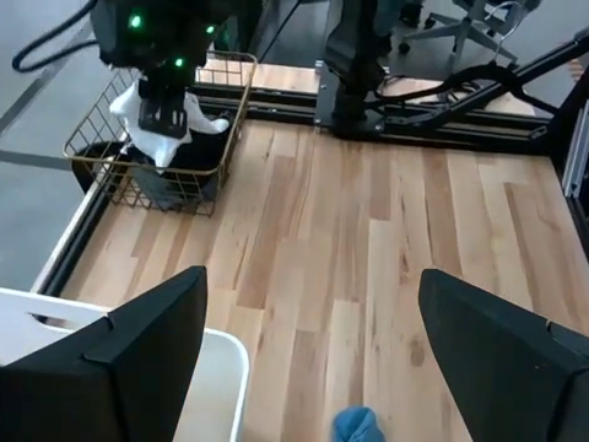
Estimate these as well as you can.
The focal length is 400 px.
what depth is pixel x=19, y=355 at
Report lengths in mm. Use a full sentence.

From where the picture was taken, pixel x=19, y=355 is about 370 millimeters away.

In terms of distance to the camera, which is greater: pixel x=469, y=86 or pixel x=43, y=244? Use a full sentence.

For pixel x=469, y=86 versus pixel x=43, y=244, the deeper object is pixel x=43, y=244.

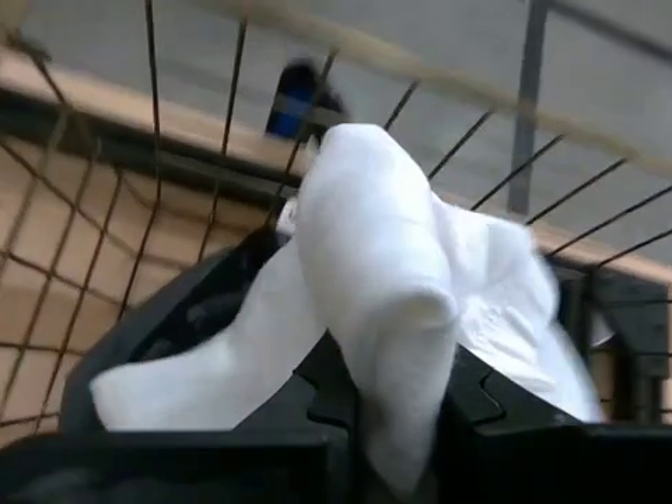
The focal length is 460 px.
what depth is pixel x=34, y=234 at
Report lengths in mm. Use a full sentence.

From where the picture was taken, pixel x=34, y=234 is about 209 millimeters away.

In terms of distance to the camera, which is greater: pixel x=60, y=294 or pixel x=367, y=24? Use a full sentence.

For pixel x=60, y=294 versus pixel x=367, y=24, the deeper object is pixel x=367, y=24.

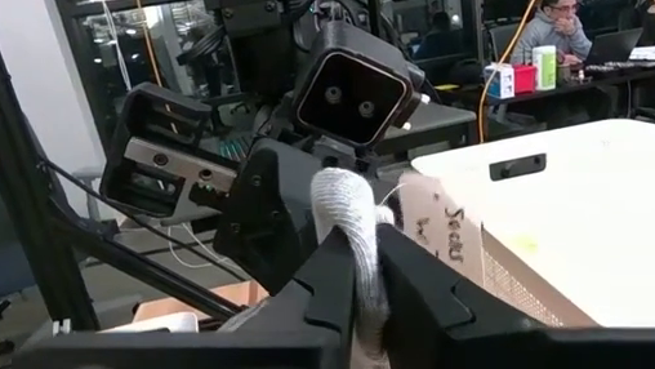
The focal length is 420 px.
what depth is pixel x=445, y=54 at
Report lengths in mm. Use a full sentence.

From where the picture was taken, pixel x=445, y=54 is about 3514 millimeters away.

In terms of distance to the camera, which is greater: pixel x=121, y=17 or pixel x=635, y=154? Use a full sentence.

For pixel x=121, y=17 versus pixel x=635, y=154, the deeper object is pixel x=121, y=17.

